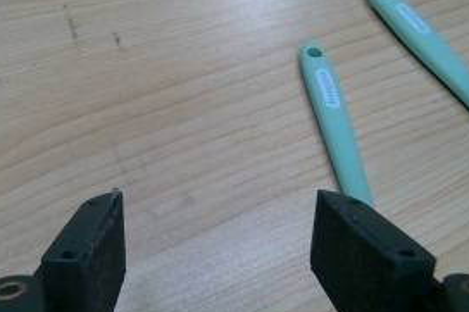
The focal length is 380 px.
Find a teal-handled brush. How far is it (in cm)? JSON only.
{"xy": [319, 73], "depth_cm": 18.0}
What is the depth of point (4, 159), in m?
0.17
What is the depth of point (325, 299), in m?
0.14
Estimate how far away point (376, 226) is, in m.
0.08
